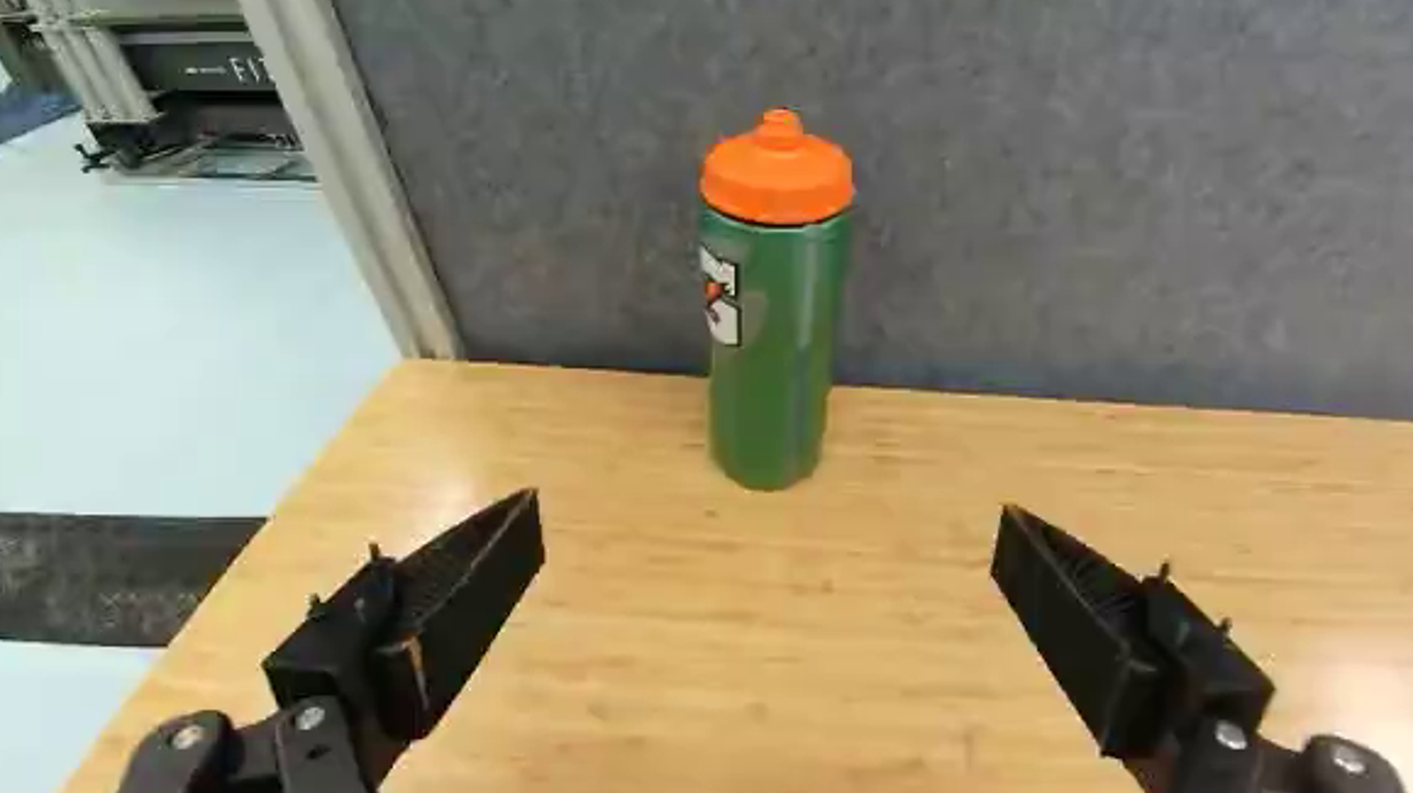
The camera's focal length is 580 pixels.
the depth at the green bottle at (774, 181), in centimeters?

24.9

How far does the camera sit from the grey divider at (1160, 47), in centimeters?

31.7

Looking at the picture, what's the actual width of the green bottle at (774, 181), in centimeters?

6.6

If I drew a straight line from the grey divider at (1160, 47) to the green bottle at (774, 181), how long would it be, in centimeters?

24.4

